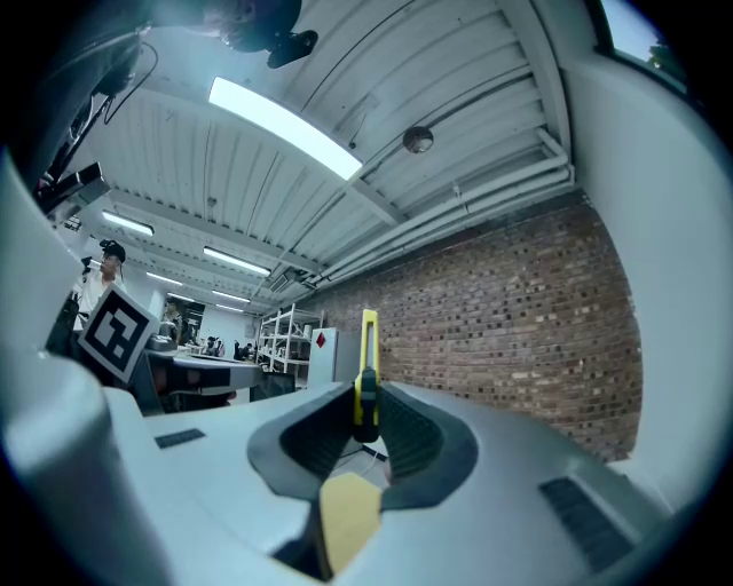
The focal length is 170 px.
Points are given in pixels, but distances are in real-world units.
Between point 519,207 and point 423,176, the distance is 0.97 m.
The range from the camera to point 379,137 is 1.12 m.
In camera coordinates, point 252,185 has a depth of 1.50 m.
